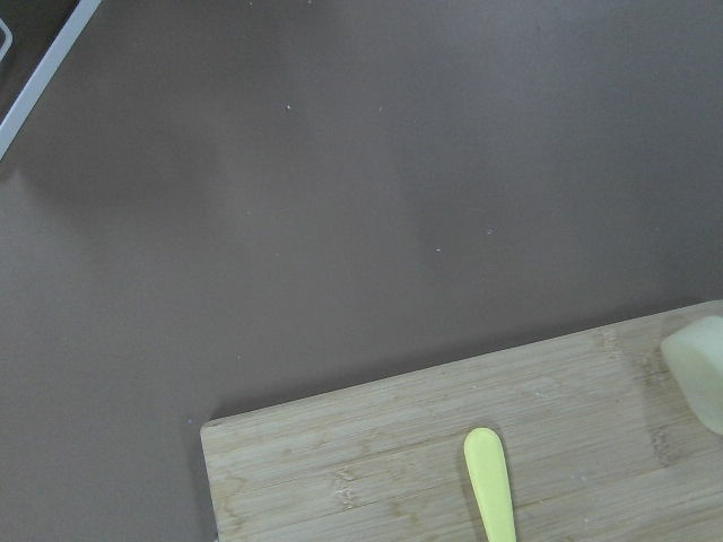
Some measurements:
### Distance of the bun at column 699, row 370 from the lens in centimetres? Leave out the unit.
29.3

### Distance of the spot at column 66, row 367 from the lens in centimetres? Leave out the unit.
30.8

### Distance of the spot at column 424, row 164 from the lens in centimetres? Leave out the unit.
34.5

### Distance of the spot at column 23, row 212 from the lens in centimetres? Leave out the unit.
31.9

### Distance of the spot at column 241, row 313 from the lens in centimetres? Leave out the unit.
32.1

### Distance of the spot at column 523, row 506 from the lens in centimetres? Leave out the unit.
30.1

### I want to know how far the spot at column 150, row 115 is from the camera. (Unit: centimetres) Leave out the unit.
33.5

